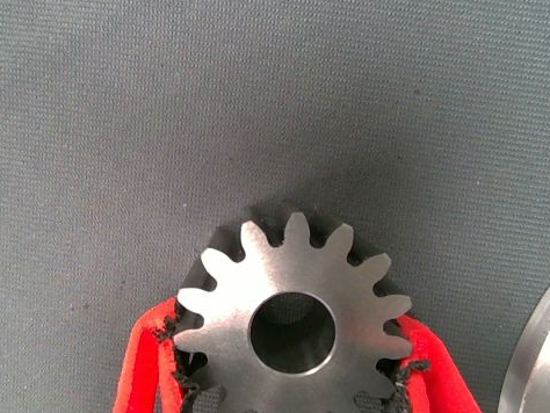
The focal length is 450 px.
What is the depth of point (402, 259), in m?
0.098
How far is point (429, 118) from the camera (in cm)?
9.5
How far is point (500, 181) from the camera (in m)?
0.096
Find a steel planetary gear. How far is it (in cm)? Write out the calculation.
Pixel: (297, 371)
Edges: (195, 379), (373, 288)
Apparent size = sqrt((373 - 195)^2 + (379 - 288)^2) = 200 px
True size: about 3.5 cm
Distance from the camera = focal length * true size / apparent size = 450 * 3.5 / 200 = 7.9 cm
